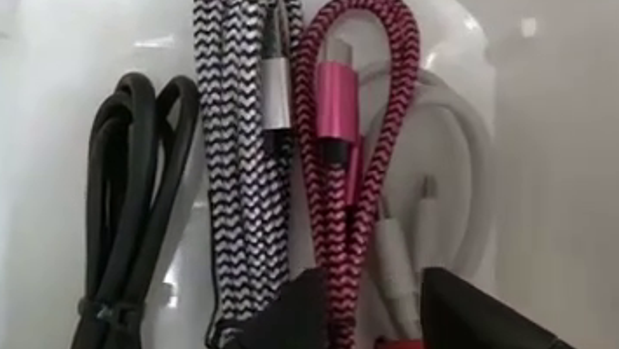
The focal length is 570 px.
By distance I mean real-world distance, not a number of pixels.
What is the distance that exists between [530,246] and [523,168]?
0.019m

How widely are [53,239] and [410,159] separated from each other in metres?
0.087

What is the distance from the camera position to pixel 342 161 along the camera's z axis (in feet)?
0.403

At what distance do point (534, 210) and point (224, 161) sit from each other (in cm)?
7.0

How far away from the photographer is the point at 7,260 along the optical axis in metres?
0.132

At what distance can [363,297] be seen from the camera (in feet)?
0.432

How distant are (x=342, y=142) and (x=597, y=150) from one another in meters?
0.050

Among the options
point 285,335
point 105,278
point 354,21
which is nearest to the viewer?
point 285,335

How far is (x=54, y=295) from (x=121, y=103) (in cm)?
4.7

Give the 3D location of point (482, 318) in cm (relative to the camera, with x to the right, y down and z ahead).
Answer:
(2.5, 2.1, 8.1)

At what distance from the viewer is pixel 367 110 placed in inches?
5.47

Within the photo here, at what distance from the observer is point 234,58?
12.5cm

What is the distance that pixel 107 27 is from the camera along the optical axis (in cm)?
14.0

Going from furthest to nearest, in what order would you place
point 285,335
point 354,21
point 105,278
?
point 354,21 > point 105,278 > point 285,335

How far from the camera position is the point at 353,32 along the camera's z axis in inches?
5.61

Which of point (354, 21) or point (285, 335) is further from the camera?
point (354, 21)

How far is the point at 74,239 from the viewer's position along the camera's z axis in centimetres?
13.4

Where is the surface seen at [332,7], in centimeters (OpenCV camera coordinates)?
(0.5, -3.9, 13.7)

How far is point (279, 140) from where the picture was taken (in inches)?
5.03

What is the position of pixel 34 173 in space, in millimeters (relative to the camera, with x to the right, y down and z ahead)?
(-64, 0, 135)

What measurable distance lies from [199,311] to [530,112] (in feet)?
0.297

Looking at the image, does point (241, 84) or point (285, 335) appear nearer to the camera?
point (285, 335)
